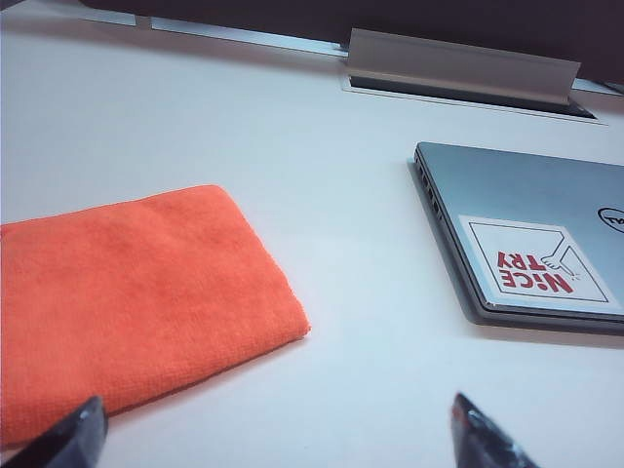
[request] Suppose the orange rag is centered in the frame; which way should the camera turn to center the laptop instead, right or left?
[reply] right
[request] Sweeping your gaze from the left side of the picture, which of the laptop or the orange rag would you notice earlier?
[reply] the orange rag
